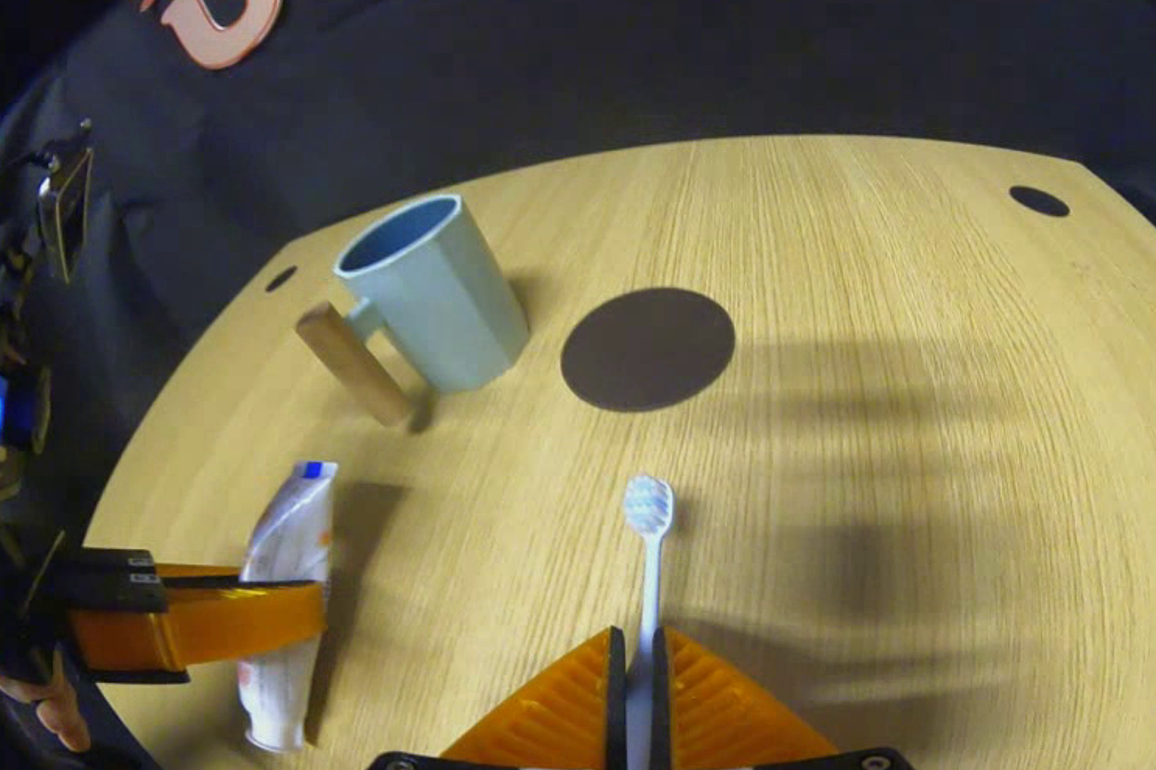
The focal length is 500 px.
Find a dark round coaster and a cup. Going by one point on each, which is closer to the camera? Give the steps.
Dark round coaster: pixel (651, 341), depth ≈ 24.1 cm
Cup: pixel (422, 279), depth ≈ 19.9 cm
Depths: 19.9 < 24.1
Closer to the camera: cup
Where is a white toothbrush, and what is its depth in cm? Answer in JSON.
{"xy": [651, 497], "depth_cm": 17.3}
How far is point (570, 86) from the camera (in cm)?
37.1
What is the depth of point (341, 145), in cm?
42.2
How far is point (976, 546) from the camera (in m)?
0.15
